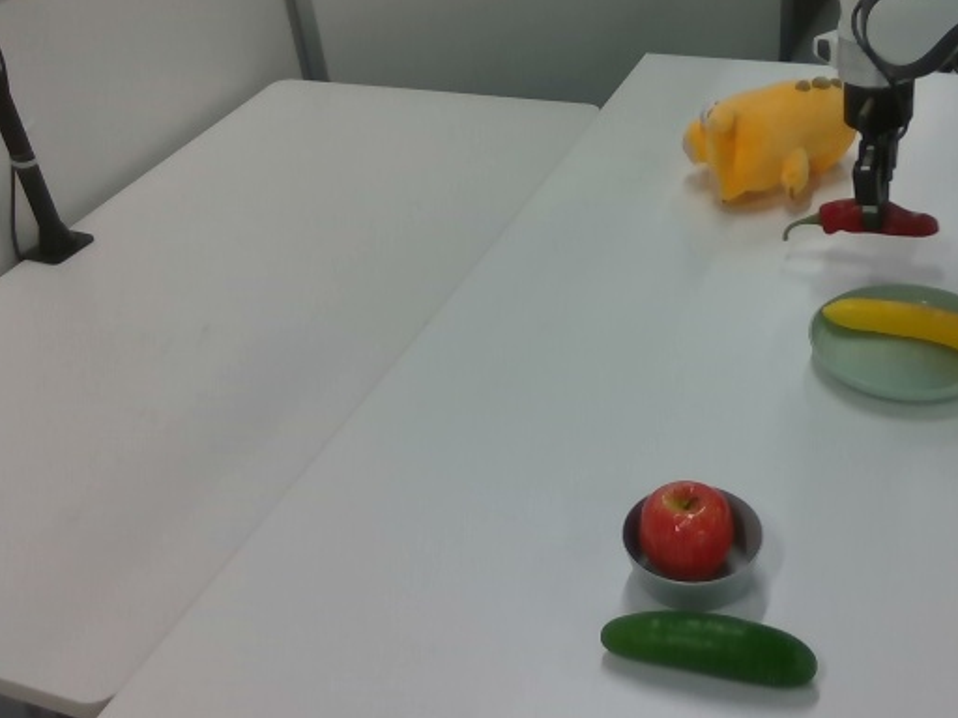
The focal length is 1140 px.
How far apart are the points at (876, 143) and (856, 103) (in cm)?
4.9
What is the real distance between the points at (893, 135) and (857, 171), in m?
0.078
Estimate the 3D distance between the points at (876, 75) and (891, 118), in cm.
5.7
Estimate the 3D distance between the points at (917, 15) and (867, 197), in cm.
27.8
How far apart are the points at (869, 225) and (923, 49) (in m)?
0.298
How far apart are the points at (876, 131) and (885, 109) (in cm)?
2.7
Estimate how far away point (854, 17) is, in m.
1.172
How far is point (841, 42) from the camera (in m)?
1.200
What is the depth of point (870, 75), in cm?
119.3
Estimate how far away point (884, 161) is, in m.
1.269
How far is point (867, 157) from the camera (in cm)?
124.6
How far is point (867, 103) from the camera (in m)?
1.222
